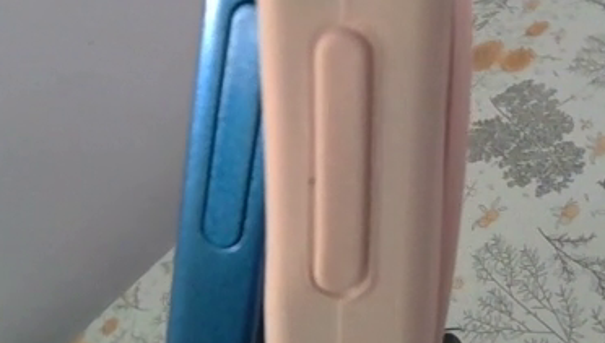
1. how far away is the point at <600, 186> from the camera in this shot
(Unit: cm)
46.1
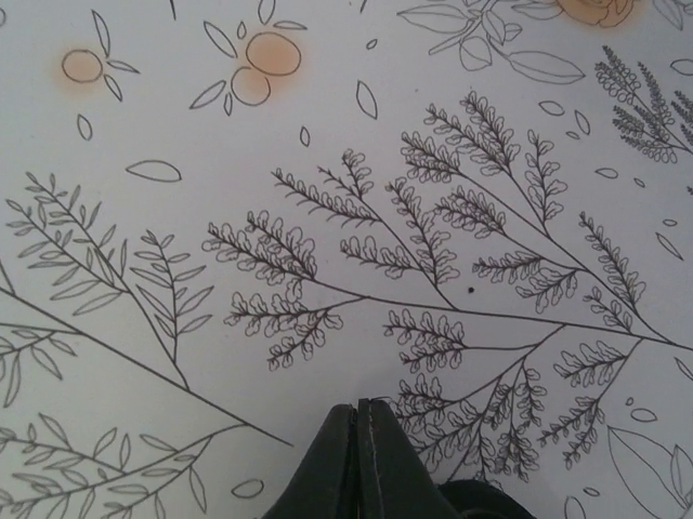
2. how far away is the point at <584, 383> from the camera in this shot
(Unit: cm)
10.5
